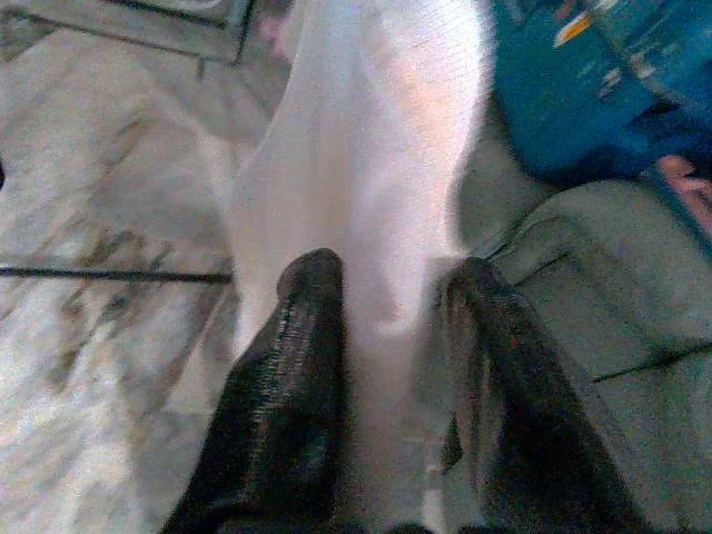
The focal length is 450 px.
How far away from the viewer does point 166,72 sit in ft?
3.19

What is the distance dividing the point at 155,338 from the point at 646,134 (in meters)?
0.73

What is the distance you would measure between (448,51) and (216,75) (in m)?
1.07

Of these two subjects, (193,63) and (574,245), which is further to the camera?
(193,63)

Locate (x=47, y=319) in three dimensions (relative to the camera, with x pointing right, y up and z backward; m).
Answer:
(-0.462, -0.084, -0.674)

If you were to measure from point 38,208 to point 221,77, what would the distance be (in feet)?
1.57

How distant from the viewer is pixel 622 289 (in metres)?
0.50

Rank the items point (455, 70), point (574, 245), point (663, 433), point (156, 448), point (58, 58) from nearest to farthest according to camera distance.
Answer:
1. point (455, 70)
2. point (663, 433)
3. point (574, 245)
4. point (156, 448)
5. point (58, 58)

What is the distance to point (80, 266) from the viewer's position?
0.74 meters

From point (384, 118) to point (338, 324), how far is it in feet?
0.13

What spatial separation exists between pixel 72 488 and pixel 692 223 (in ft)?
2.61

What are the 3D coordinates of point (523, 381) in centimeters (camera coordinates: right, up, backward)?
(2.3, -1.6, -6.2)

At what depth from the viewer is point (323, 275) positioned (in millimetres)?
73

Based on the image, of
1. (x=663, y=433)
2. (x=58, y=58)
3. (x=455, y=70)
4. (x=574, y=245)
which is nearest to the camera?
(x=455, y=70)

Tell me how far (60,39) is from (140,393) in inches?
29.64

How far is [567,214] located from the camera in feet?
1.76

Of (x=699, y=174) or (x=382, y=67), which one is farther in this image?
(x=699, y=174)

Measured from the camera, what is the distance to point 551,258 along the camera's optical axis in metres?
0.57

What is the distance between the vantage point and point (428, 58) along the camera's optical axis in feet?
0.27

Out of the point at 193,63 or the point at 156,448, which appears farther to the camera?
the point at 193,63

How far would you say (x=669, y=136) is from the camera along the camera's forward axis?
1.611ft

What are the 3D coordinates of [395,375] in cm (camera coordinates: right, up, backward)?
(0.6, -1.8, -7.3)

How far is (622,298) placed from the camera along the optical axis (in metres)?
0.50
